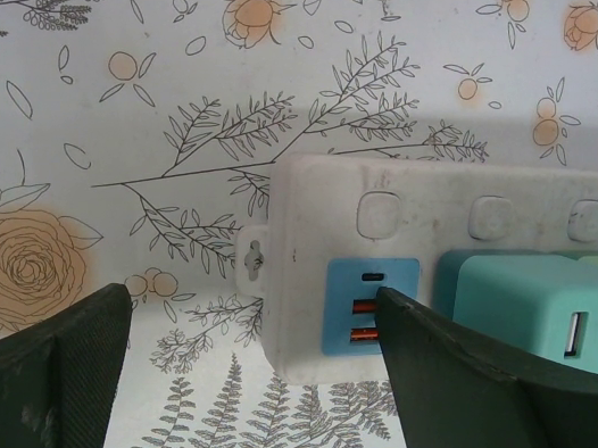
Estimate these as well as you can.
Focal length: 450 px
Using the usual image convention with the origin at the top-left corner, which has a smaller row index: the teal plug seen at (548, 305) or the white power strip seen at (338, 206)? the white power strip
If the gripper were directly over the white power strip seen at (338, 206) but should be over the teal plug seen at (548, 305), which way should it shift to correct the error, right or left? right
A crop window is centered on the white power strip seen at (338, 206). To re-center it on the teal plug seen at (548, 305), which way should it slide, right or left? right
